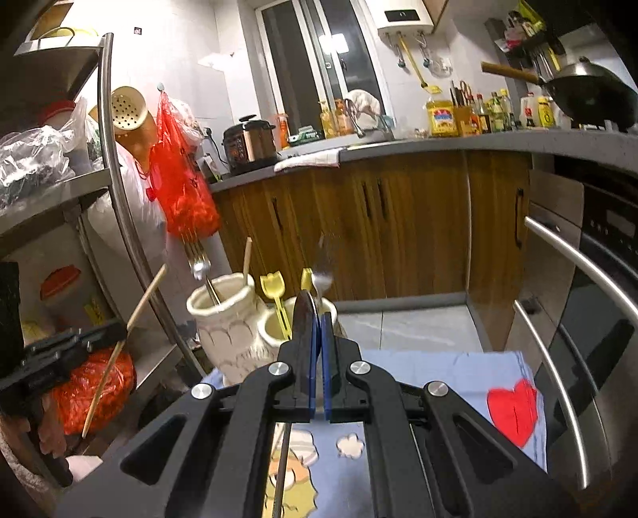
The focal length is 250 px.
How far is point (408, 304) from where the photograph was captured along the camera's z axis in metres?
1.137

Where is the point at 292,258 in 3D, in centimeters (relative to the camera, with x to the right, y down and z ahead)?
(-11.3, -1.4, 117.6)

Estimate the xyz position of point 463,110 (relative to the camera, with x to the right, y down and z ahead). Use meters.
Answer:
(0.773, -0.796, 0.932)

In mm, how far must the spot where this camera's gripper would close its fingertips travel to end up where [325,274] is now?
130

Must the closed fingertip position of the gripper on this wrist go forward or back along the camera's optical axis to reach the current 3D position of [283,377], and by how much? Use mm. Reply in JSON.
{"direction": "back", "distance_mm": 54}

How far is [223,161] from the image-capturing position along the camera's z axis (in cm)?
124.3

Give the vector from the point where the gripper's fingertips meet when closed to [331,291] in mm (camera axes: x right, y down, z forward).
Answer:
(77, 108, 1078)

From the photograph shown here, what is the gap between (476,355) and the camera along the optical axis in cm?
25.8

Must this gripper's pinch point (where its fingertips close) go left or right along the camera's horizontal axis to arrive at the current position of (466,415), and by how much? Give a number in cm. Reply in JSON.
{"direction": "right", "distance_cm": 4.4}

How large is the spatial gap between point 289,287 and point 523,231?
3.490 feet

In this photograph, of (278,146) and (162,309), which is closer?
(162,309)

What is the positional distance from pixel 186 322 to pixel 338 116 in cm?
145.2

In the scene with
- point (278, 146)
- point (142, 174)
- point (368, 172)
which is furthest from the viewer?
point (278, 146)

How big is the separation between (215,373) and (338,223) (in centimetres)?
83.1

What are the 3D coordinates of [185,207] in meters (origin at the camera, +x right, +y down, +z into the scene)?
(-0.514, -0.213, 0.855)

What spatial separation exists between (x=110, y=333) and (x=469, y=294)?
4.037 ft

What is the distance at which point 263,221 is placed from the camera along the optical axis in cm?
112.4

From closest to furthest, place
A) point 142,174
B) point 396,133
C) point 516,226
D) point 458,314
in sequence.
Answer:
point 516,226 → point 142,174 → point 458,314 → point 396,133

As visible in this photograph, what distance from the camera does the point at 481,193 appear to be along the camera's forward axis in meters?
0.695

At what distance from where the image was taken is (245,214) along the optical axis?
1.130 meters

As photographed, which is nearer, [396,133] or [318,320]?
[318,320]

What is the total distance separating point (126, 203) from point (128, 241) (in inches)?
3.17

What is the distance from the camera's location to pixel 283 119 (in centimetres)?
149.2

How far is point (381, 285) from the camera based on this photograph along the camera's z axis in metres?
1.126

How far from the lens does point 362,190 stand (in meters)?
0.957

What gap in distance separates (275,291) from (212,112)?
4.581 feet

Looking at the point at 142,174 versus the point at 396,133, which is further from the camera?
the point at 396,133
